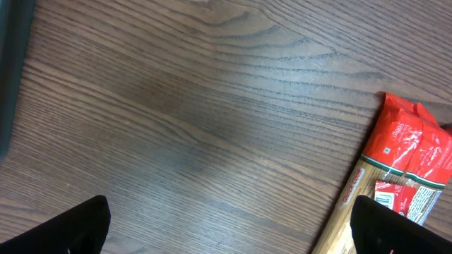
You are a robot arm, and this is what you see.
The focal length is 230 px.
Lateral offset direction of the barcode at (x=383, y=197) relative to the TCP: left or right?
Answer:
right
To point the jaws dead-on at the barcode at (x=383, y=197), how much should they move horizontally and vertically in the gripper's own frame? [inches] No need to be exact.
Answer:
6 to the right, then 3 down
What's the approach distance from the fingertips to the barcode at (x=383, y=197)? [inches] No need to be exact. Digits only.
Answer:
4
